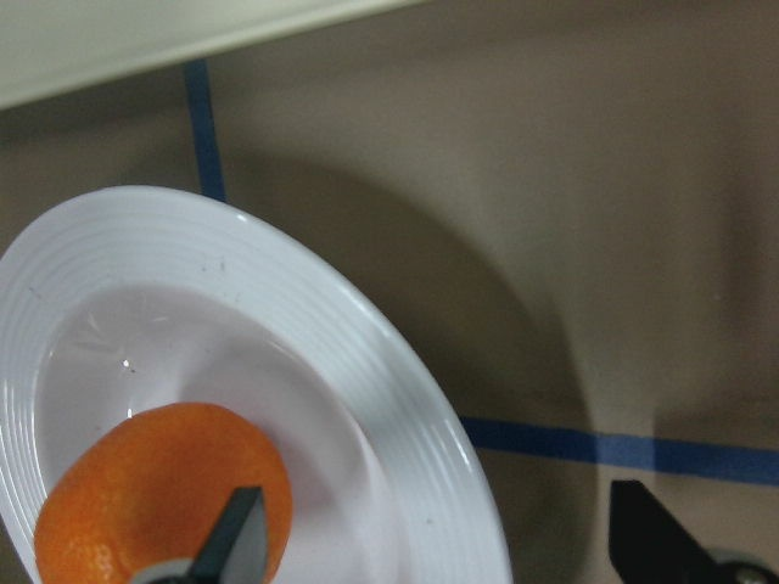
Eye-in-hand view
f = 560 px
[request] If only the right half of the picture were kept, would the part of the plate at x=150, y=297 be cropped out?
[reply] Yes.
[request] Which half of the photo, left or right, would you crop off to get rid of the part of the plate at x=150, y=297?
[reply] Left.
